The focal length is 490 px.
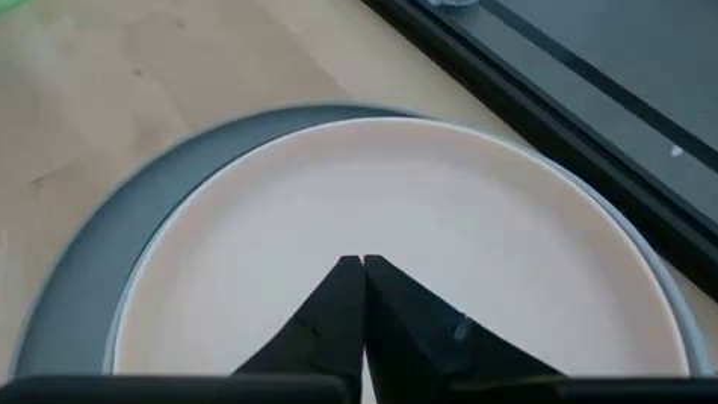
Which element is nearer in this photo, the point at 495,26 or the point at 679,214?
the point at 679,214

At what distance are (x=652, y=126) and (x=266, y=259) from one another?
1653mm

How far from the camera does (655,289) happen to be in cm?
17.0

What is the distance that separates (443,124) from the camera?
21.9cm

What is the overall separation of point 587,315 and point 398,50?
0.212 m

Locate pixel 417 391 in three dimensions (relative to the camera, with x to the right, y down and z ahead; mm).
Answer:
(8, 26, 69)

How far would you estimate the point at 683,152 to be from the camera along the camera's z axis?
1497mm

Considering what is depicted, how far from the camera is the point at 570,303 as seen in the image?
0.601ft

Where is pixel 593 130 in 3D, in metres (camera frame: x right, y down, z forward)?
(0.126, -0.039, 0.276)

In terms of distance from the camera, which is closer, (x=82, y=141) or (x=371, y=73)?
(x=82, y=141)

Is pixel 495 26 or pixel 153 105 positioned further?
pixel 495 26

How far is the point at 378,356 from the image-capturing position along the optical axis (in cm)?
9.0

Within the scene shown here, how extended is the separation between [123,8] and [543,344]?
34.3cm

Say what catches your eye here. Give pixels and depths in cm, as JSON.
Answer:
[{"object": "large grey plate", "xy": [89, 271], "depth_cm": 21.5}, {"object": "cream plate", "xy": [386, 241], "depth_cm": 21.4}]

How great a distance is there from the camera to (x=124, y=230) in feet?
0.747

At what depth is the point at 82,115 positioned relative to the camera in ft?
0.919

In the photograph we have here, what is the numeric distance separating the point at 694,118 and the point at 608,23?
0.475 metres

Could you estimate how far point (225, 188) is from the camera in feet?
0.681
